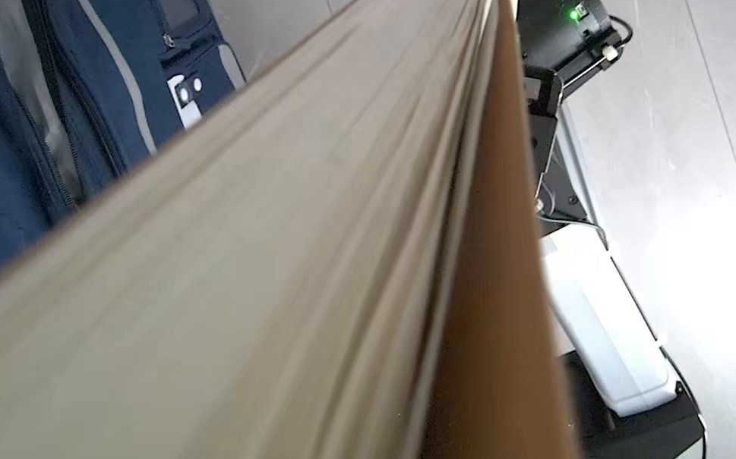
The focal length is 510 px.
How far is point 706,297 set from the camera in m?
0.79

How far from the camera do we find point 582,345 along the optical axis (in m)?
0.41

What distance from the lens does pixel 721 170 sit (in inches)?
29.42

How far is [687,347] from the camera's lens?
0.81 meters

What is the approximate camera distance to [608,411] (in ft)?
1.43

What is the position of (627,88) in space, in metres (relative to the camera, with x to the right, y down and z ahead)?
(0.384, -0.198, 0.742)

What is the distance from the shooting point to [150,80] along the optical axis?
44.8 cm

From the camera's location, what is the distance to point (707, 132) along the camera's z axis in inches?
29.08

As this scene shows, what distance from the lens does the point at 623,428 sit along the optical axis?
42.9cm

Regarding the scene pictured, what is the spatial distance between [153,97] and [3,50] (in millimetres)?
152

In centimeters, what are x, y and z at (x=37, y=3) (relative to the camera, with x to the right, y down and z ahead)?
(-21.7, -13.8, 30.8)

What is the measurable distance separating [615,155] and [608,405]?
1.465 ft

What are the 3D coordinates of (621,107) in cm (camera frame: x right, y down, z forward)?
(37.6, -17.3, 75.0)

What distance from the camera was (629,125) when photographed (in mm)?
754
